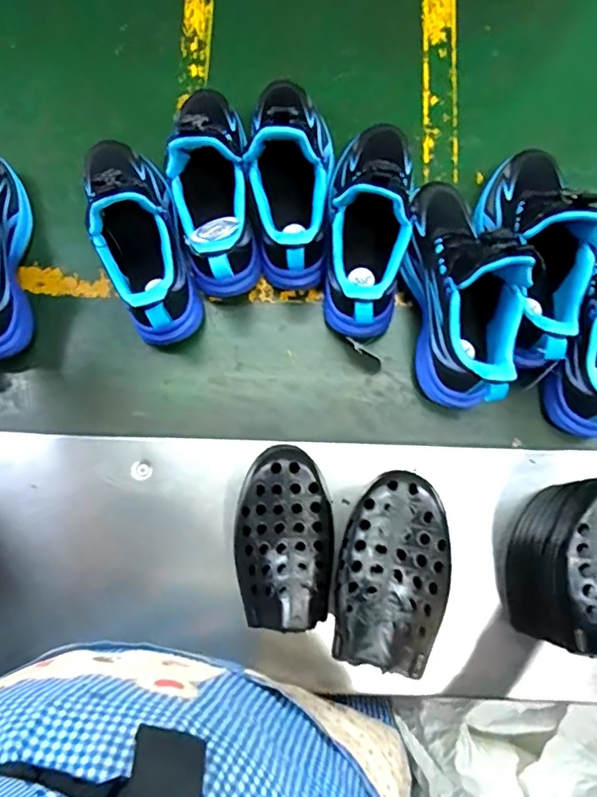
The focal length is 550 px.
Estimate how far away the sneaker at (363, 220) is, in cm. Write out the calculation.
Edges: (376, 125), (365, 341)
Actual span across the line of sight ≈ 22.1 cm
Span in pixels = √((376 − 365)² + (341 − 125)²) = 216 px
Depth = focal length × actual span / span in pixels = 550 × 22.1 / 216 = 56.3 cm
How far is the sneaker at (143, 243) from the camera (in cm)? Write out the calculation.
Edges: (107, 140), (168, 345)
Actual span across the line of sight ≈ 22.0 cm
Span in pixels = √((168 − 107)² + (345 − 140)²) = 214 px
Depth = focal length × actual span / span in pixels = 550 × 22.0 / 214 = 56.5 cm
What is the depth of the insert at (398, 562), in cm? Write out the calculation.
Edges: (411, 472), (372, 666)
Actual span across the line of sight ≈ 14.4 cm
Span in pixels = √((411 − 372)² + (666 − 472)²) = 198 px
Depth = focal length × actual span / span in pixels = 550 × 14.4 / 198 = 40.0 cm
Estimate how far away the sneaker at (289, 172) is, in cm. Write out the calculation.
Edges: (287, 80), (287, 290)
Actual span across the line of sight ≈ 21.8 cm
Span in pixels = 290 − 80 = 210 px
Depth = focal length × actual span / span in pixels = 550 × 21.8 / 210 = 57.1 cm
